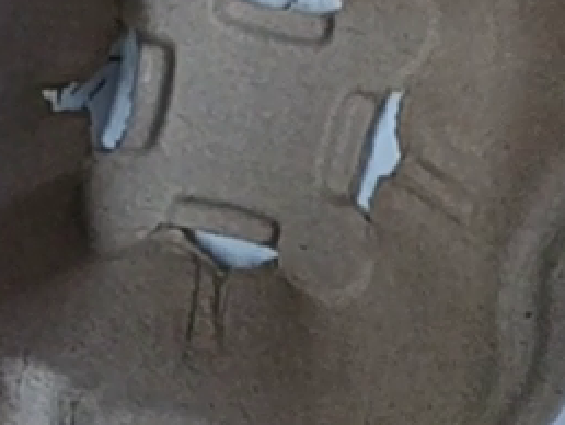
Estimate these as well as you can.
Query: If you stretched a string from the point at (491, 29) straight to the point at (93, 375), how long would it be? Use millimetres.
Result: 71 mm
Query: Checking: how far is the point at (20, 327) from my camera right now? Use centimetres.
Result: 10.1 cm
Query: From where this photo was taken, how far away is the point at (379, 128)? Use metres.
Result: 0.121 m
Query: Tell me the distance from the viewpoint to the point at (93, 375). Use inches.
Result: 3.9 in
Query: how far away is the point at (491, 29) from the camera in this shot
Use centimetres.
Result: 9.8 cm
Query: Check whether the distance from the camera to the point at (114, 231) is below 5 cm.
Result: Nope
